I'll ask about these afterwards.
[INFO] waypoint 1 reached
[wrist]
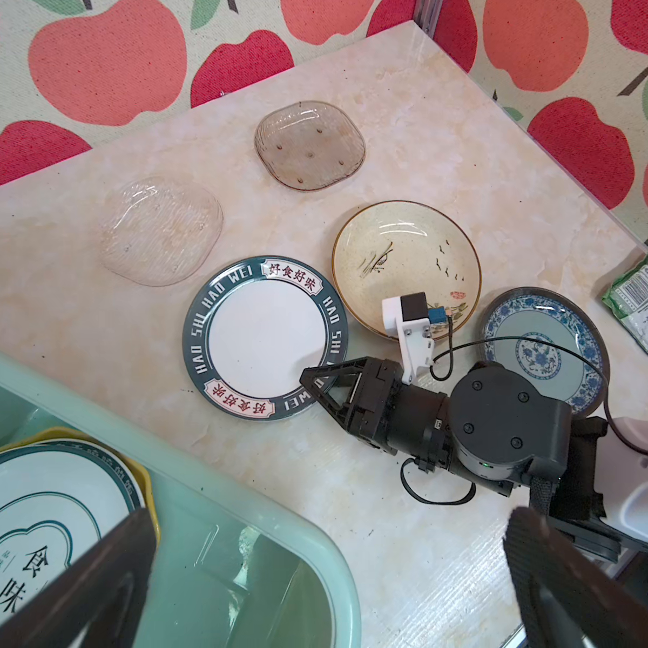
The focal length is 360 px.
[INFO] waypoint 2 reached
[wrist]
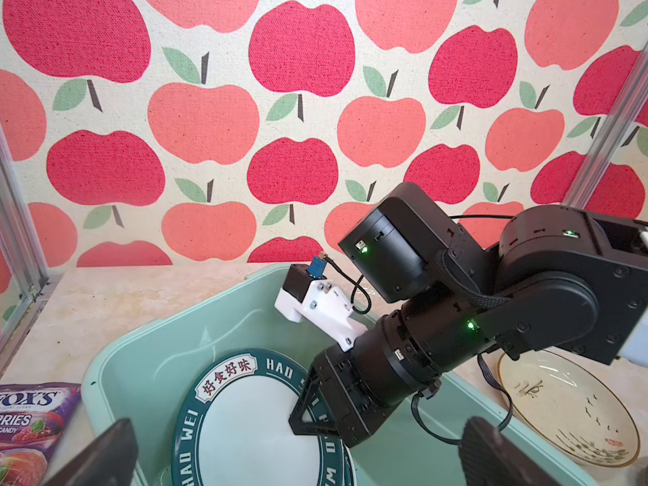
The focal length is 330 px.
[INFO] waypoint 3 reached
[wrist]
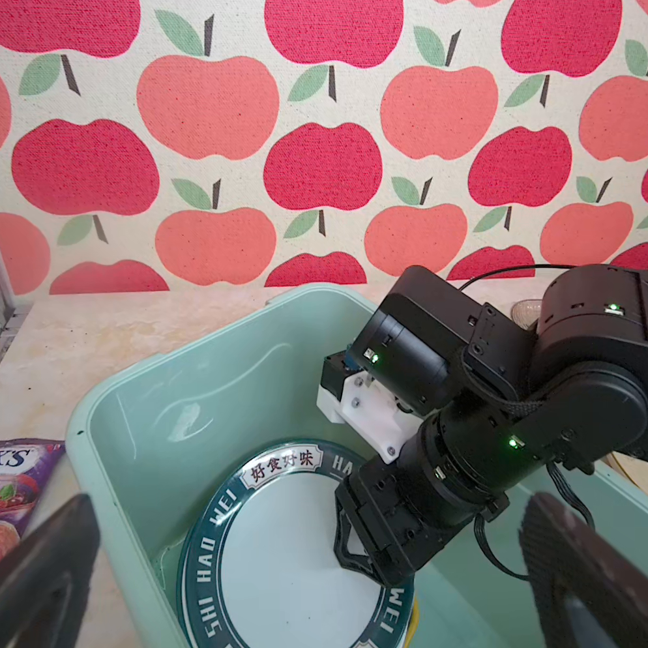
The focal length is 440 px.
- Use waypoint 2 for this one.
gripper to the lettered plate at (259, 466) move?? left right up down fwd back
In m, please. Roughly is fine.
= 0.04 to the left, 0.25 down and 0.14 forward
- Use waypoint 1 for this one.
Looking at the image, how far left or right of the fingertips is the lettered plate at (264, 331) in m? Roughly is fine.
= 0.07 to the left
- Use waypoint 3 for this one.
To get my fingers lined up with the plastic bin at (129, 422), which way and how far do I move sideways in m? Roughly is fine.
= 0.13 to the left
